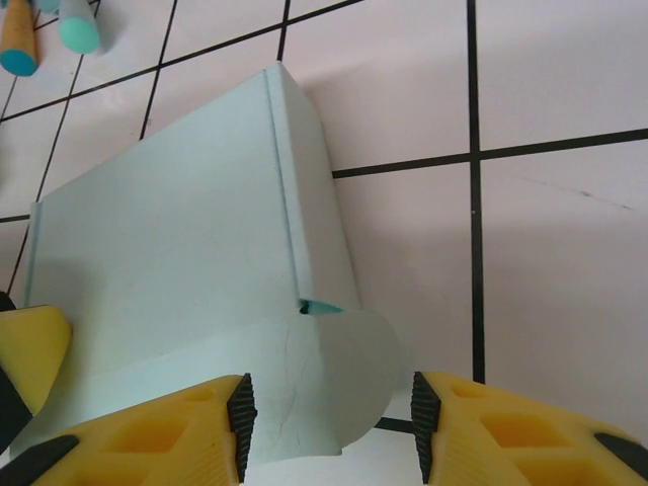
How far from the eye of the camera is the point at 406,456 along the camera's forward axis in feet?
0.440

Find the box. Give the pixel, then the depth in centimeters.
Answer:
[173, 254], 15.7 centimeters

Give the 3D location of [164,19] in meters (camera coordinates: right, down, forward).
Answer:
(-0.114, -0.163, 0.284)

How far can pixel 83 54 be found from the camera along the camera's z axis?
32.3 cm

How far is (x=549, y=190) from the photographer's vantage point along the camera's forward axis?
0.139 metres

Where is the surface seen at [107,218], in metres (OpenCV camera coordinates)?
(-0.096, -0.013, 0.178)

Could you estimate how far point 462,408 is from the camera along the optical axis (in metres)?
0.071

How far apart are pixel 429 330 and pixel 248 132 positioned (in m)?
0.100

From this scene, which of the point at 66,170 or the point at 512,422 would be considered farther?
the point at 66,170

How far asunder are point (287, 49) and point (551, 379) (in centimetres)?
19.9

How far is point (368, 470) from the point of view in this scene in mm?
137

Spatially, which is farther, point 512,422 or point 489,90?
point 489,90

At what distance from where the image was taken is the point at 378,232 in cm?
16.3

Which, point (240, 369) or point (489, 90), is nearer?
point (240, 369)

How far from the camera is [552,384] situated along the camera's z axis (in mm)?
122

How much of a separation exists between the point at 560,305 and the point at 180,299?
0.132 metres

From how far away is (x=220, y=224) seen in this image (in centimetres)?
14.9

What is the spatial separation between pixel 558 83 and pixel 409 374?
121 mm
